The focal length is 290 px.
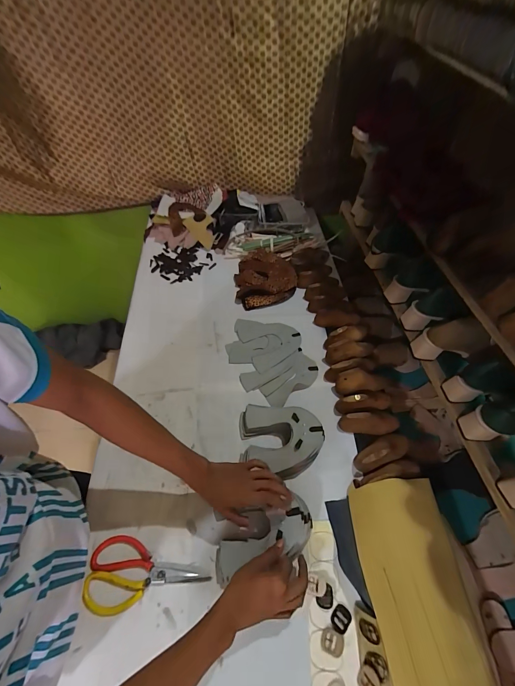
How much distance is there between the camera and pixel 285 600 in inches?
17.04

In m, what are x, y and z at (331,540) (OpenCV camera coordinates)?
(0.140, 0.378, 0.553)

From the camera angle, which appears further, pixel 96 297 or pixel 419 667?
pixel 96 297

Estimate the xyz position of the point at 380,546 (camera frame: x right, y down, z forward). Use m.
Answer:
(0.217, 0.361, 0.515)

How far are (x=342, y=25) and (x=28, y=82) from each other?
961mm

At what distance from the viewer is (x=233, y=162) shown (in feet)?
3.719

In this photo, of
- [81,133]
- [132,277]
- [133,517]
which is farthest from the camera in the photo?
[132,277]

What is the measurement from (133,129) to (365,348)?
1087mm

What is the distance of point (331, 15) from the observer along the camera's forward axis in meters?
0.827

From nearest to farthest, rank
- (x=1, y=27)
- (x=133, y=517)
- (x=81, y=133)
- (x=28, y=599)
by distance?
(x=28, y=599)
(x=133, y=517)
(x=1, y=27)
(x=81, y=133)

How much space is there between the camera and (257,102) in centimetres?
100.2

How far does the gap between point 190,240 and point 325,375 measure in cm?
70.9

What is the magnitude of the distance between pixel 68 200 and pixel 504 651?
1.848 m

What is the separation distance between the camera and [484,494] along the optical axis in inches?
29.14

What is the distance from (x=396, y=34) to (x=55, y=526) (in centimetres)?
123.9

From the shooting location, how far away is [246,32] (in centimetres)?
85.2

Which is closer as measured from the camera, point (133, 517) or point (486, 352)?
point (133, 517)

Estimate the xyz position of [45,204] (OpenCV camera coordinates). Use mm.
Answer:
(-885, -577, 1199)

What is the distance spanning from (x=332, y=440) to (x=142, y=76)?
4.273 feet

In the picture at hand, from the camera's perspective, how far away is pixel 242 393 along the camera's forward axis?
733mm

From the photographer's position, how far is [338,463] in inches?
25.48

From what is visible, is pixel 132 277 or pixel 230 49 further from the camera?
pixel 132 277

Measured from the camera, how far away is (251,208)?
1.130 m
